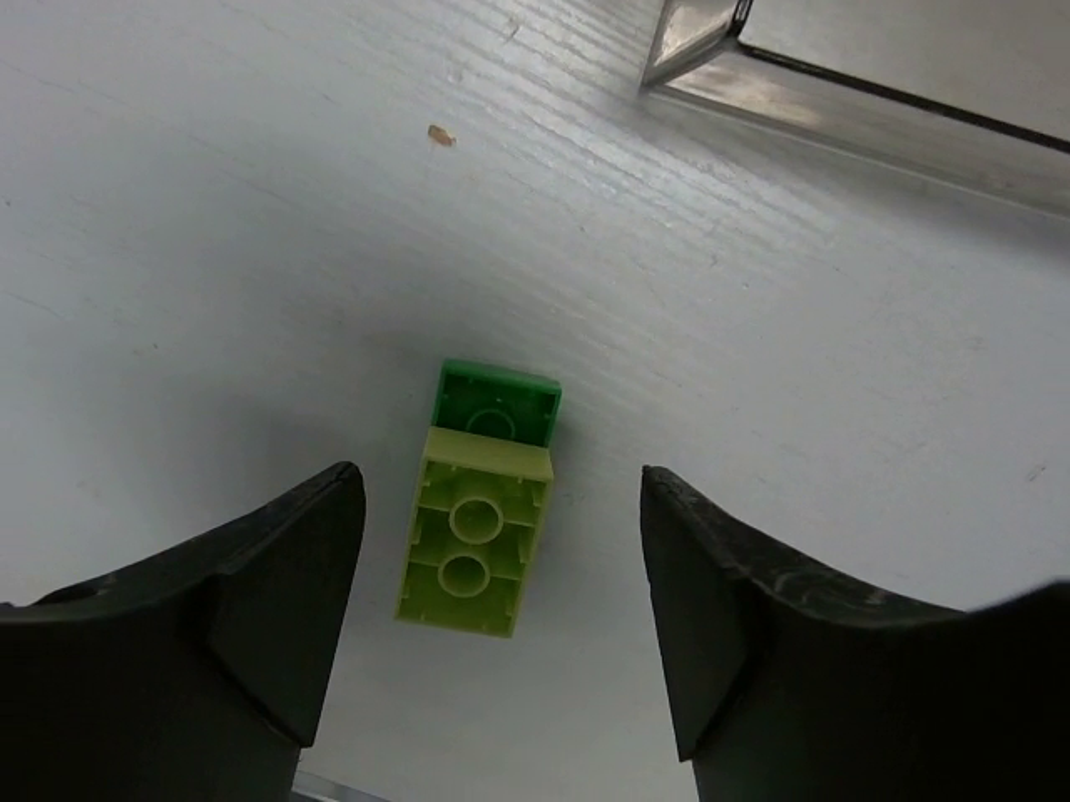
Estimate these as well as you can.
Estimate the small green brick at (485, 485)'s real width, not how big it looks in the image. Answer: 1.3 inches
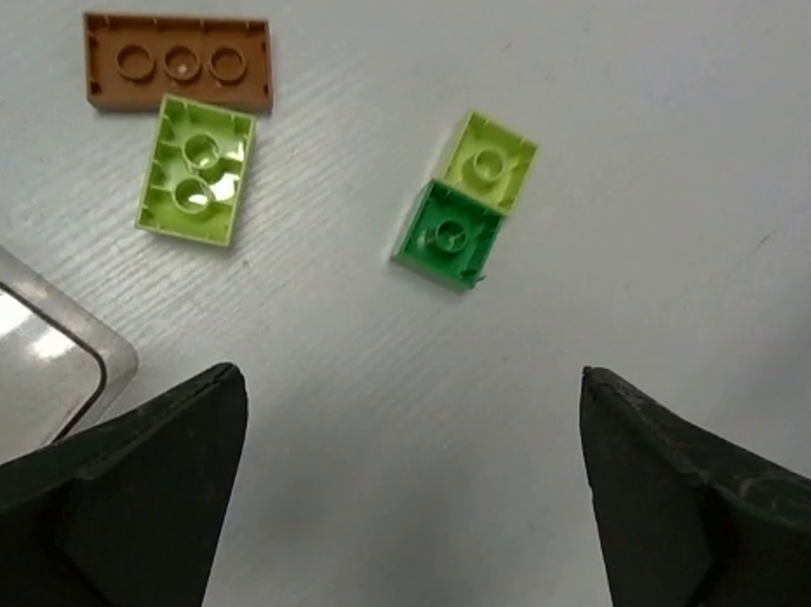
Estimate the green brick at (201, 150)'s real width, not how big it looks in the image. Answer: 1.2 inches
